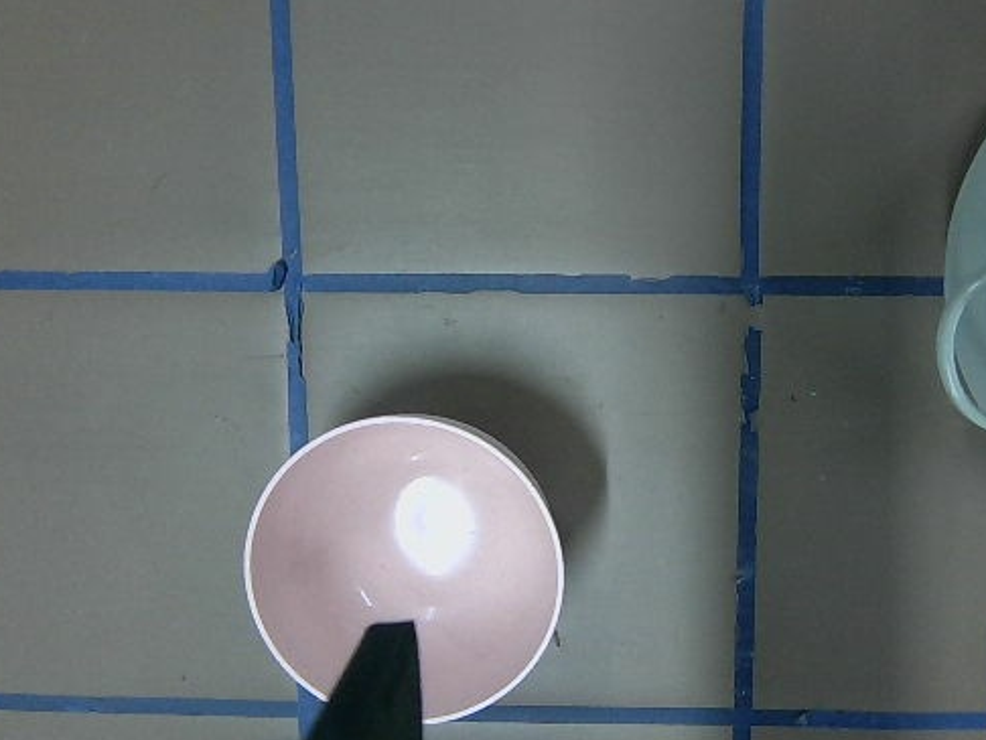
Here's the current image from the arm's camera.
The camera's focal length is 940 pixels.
1. Camera-to-pink bowl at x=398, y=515 range in centimeters?
49.8 cm.
2. Side offset from my fingertips to the pink bowl in centimeters?
13.6 cm to the left.
